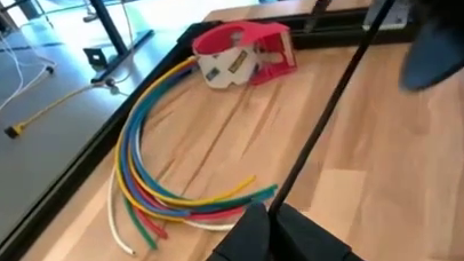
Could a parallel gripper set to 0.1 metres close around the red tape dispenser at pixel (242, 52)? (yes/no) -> yes
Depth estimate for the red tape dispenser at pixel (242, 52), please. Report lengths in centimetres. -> 47.5 centimetres
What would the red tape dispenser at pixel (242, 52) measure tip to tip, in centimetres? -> 12.2 centimetres
